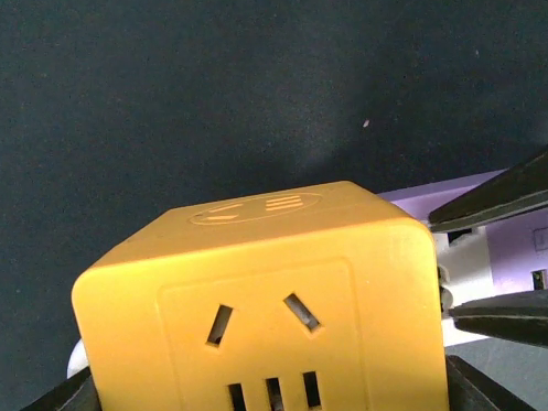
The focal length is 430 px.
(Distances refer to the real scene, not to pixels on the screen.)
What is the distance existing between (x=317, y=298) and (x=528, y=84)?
0.135 m

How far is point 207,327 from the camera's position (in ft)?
0.226

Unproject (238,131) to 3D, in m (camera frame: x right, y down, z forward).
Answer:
(-0.012, -0.026, 0.156)

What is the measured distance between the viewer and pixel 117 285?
70 mm

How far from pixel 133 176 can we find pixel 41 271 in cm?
5.0

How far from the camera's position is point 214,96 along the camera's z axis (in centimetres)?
15.5

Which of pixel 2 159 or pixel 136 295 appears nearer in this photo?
pixel 136 295

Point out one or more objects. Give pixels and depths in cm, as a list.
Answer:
- yellow cube plug (272,333): 6.8 cm

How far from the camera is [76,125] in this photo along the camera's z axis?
156 millimetres

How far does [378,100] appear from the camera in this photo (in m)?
0.155

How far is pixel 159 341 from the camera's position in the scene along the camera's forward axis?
0.069 metres

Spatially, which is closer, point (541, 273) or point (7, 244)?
point (541, 273)

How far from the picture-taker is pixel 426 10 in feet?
0.501

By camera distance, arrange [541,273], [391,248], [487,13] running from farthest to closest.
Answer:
[487,13] > [541,273] > [391,248]

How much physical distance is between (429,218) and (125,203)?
0.344ft

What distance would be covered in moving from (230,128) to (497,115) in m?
0.096

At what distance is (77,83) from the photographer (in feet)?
0.507

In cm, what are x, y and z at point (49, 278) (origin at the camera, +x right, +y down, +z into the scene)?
(-8.3, 2.7, 16.0)
